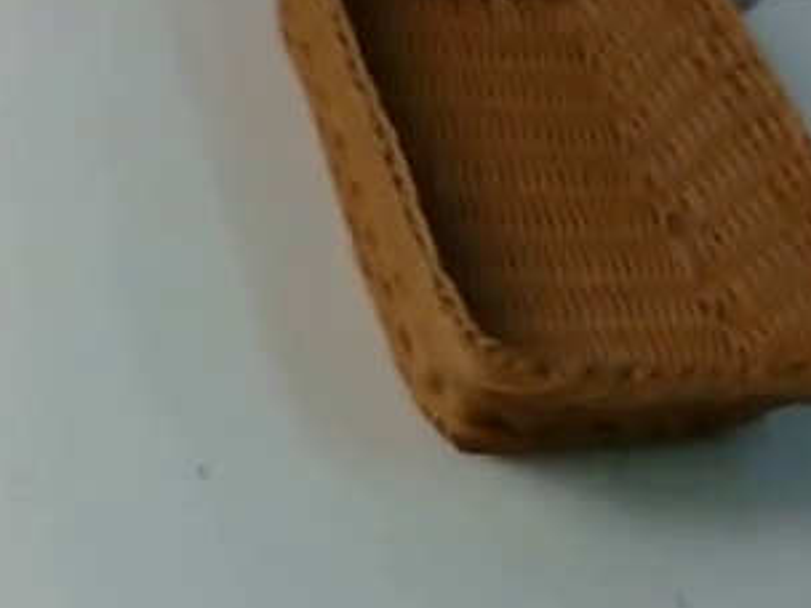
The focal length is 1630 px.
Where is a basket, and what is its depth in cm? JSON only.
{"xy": [609, 385], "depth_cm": 52.6}
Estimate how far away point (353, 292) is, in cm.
61.0
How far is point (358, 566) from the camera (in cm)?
53.5
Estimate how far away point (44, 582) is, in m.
0.494
